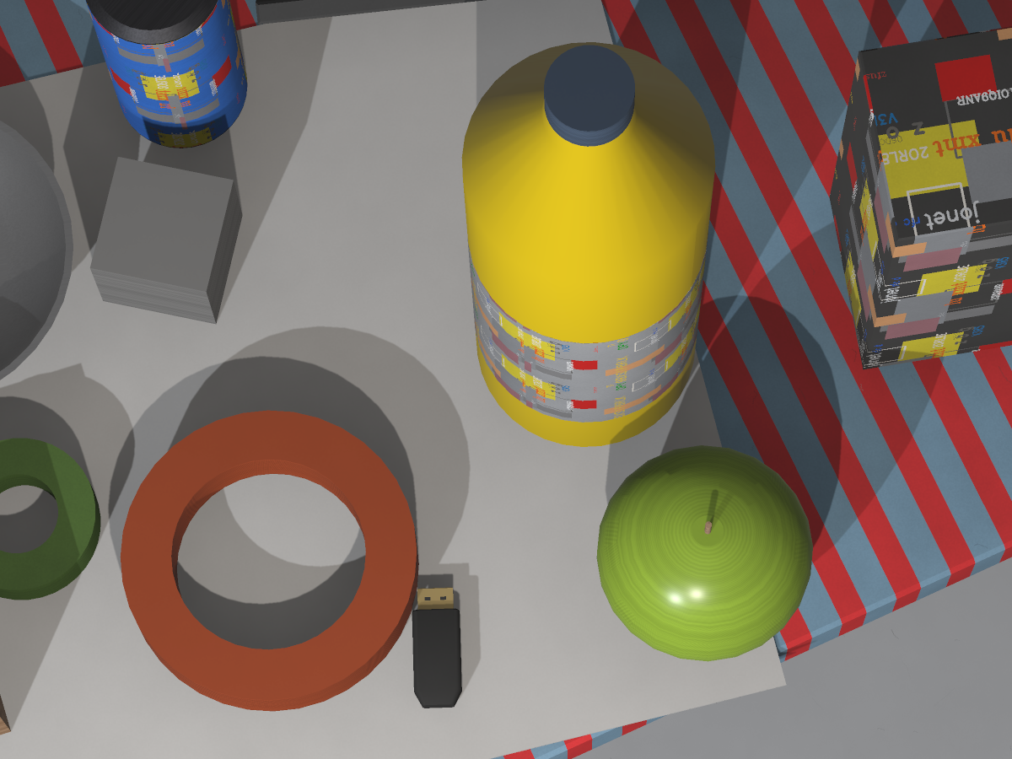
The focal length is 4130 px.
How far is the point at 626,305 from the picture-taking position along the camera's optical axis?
4.778ft

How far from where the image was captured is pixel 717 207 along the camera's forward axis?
1.673m

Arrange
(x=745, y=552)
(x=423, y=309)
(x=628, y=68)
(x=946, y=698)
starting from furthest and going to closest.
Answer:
1. (x=946, y=698)
2. (x=423, y=309)
3. (x=745, y=552)
4. (x=628, y=68)

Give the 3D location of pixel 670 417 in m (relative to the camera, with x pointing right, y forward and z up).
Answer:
(0.066, 1.650, -0.015)

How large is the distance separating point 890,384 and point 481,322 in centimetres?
18.7

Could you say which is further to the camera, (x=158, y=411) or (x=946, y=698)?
(x=946, y=698)

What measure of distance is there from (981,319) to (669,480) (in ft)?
0.467

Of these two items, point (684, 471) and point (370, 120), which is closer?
point (684, 471)

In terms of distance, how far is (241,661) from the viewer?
1602 millimetres

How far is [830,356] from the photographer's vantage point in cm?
165.6

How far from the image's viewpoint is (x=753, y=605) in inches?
61.54

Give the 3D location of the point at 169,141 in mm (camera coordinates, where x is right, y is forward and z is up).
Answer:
(-136, 1669, 96)

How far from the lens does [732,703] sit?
8.001 feet

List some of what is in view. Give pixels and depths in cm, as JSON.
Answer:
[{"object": "plug", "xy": [437, 648], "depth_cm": 161.6}, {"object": "cube", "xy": [166, 239], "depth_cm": 162.3}]

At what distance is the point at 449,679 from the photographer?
161.3 centimetres

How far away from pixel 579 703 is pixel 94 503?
20.6cm

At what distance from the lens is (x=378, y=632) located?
160.4cm

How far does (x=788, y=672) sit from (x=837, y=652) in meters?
0.031
